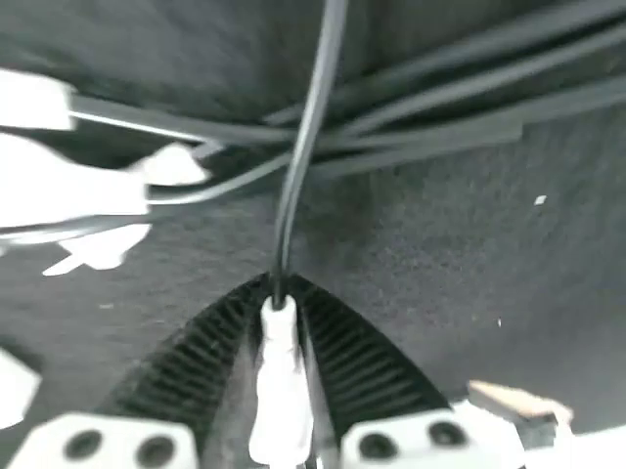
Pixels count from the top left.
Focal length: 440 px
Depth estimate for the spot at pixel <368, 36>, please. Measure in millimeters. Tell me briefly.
Roughly 92mm from the viewpoint.

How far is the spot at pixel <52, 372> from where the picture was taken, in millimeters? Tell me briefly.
The spot at pixel <52, 372> sits about 177mm away.

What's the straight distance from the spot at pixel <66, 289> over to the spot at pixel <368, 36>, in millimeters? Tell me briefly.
About 118mm.

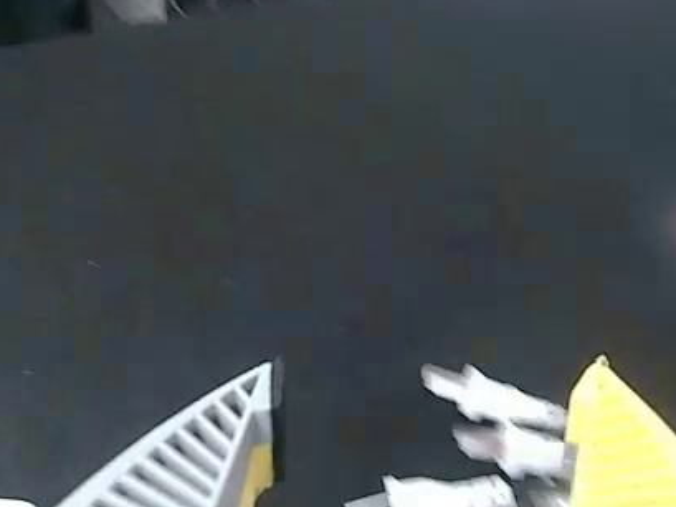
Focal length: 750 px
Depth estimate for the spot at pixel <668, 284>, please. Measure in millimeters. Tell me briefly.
Roughly 337mm from the viewpoint.

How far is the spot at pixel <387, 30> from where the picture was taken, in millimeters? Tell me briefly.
The spot at pixel <387, 30> sits about 451mm away.

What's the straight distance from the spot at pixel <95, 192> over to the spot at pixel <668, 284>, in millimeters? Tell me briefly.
About 265mm.

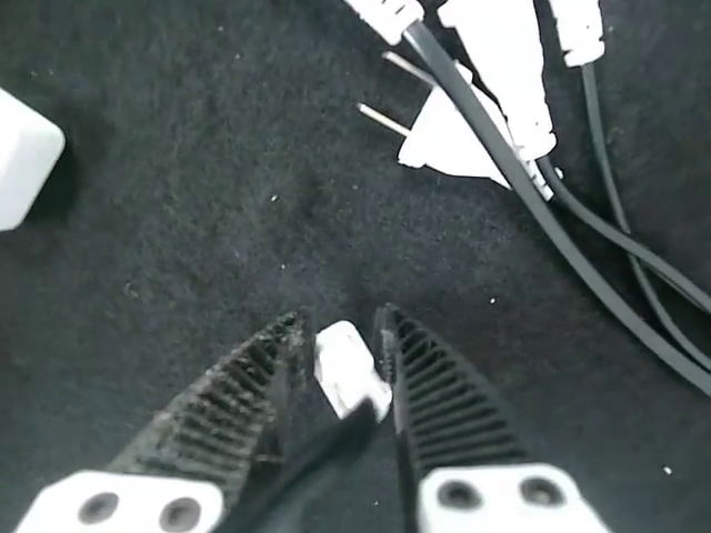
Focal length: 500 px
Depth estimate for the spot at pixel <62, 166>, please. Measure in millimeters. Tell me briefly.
Roughly 129mm from the viewpoint.

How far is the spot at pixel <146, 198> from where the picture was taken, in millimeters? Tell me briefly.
The spot at pixel <146, 198> sits about 130mm away.

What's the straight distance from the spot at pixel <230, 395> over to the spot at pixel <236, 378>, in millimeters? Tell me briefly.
About 6mm.

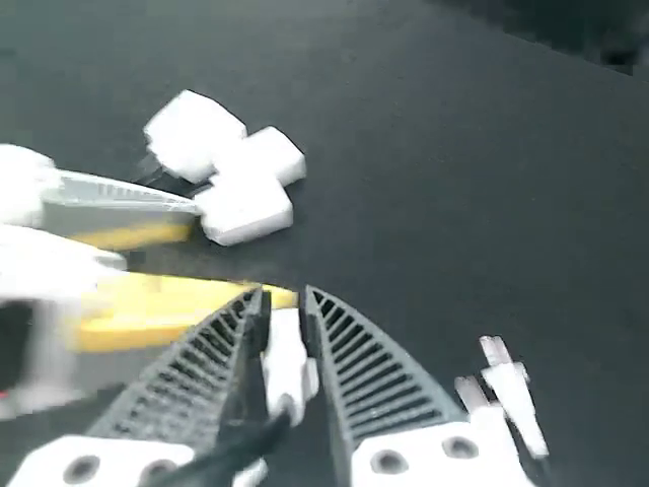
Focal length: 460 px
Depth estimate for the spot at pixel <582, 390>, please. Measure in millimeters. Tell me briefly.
Roughly 230mm from the viewpoint.

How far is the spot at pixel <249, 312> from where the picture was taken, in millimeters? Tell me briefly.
The spot at pixel <249, 312> sits about 116mm away.

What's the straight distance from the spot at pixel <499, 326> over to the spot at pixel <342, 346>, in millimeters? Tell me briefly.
About 170mm.

